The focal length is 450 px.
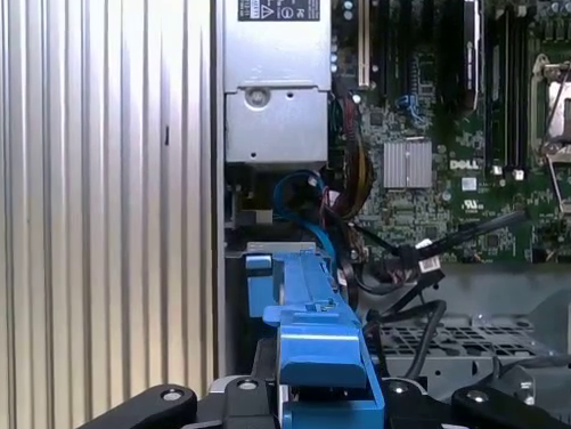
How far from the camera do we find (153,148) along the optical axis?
0.444 m

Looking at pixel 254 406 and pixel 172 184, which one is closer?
pixel 254 406

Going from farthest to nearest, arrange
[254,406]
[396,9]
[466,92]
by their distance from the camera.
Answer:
[396,9], [466,92], [254,406]

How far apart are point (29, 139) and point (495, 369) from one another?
0.458m

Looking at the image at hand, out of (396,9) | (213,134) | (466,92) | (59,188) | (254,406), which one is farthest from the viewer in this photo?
(59,188)

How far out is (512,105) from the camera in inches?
15.99

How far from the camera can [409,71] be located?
16.41 inches

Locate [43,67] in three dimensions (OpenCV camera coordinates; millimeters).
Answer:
(-242, -147, 442)

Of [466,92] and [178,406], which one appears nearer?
[178,406]

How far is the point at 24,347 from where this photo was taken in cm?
44.5

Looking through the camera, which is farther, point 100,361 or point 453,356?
point 100,361

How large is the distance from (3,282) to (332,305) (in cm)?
42.3

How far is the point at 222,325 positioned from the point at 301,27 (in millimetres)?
188

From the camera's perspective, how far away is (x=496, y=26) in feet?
1.326

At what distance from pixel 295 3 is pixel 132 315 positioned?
33.0cm

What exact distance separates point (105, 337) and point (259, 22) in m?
0.340

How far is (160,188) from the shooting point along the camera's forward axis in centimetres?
44.6

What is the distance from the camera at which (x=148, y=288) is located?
448 millimetres

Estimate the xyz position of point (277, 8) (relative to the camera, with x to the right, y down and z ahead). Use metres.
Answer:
(-0.005, -0.125, 0.273)

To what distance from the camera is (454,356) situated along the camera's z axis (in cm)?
35.0

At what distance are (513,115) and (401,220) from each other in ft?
0.444

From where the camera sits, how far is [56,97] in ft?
1.435

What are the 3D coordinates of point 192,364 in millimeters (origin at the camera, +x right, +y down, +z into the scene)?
(-95, 152, 453)
